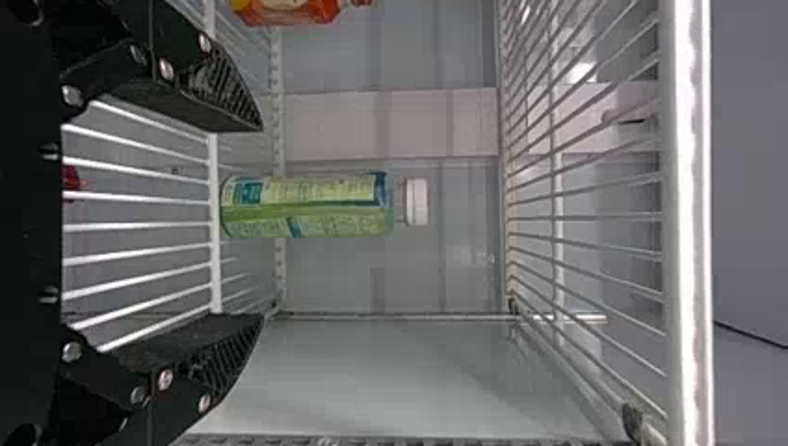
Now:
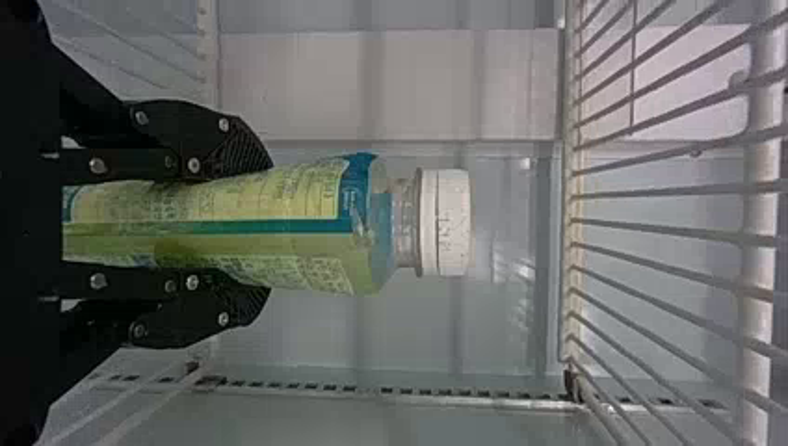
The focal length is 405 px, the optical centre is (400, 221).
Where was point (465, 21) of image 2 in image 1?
[440, 83]
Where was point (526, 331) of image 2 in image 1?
[487, 282]
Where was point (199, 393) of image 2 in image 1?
[279, 319]
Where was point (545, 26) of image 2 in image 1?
[488, 86]
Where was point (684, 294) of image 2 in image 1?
[587, 251]
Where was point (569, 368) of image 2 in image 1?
[511, 297]
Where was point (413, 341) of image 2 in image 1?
[413, 289]
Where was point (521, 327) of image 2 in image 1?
[484, 279]
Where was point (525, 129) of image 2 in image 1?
[479, 149]
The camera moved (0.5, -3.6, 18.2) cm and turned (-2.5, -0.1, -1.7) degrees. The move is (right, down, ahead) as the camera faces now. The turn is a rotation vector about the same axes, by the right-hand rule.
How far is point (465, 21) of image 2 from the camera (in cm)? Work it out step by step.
Same point in image 1: (440, 83)
Lens distortion: small
Corrected for the turn = (440, 83) rotated by (2.5, 0.1, 1.7) degrees = (446, 64)
Shift in y = 64 - 21 = 43 px
Pixels from centre = 64 - 221 = -157 px
Depth = (focal length * move down - pixels from centre * move ahead) / shift = (405 * (-3.6) - (-157) * 18.2) / 43 = (-1458 - (-2857.4)) / 43 = 1399.4 / 43 = 32.5 cm
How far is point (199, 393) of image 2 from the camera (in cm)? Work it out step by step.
Same point in image 1: (279, 319)
Lens distortion: small
Corrected for the turn = (279, 319) rotated by (2.5, 0.1, 1.7) degrees = (278, 297)
Shift in y = 297 - 393 = -96 px
Pixels from centre = 297 - 221 = 76 px
Depth = (focal length * move down - pixels from centre * move ahead) / shift = (405 * (-3.6) - 76 * 18.2) / (-96) = (-1458 - 1383.2) / (-96) = -2841.2 / (-96) = 29.6 cm
